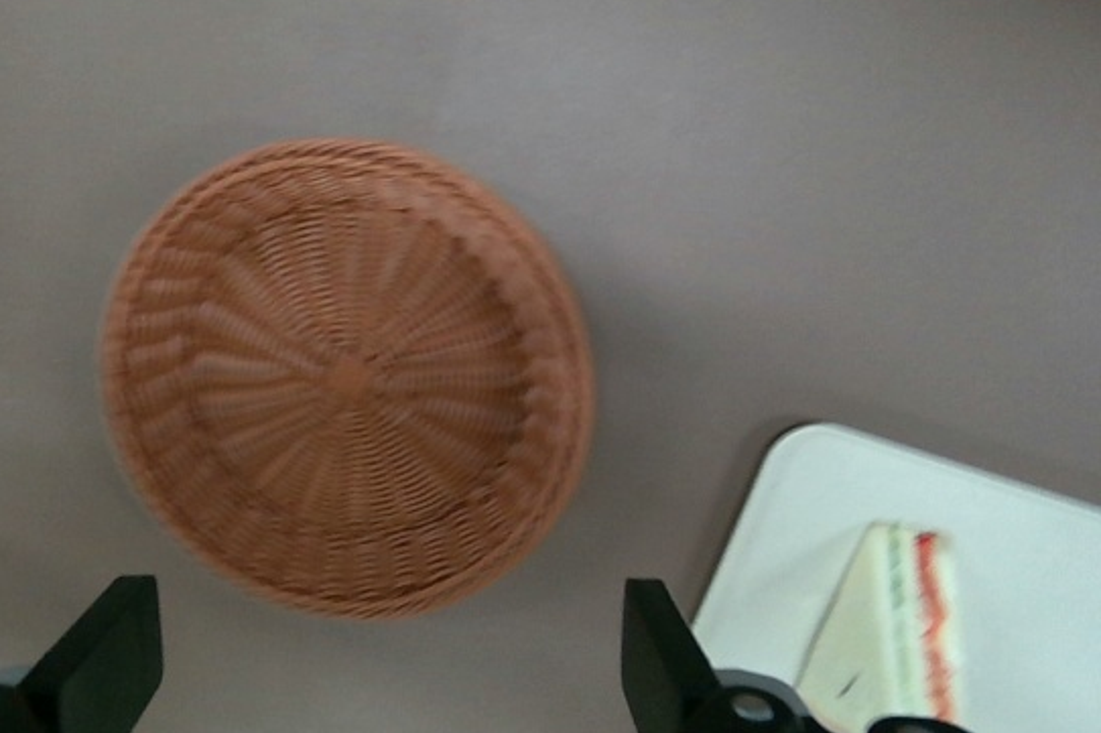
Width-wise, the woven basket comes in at 290 mm.
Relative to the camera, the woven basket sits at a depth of 501 mm.
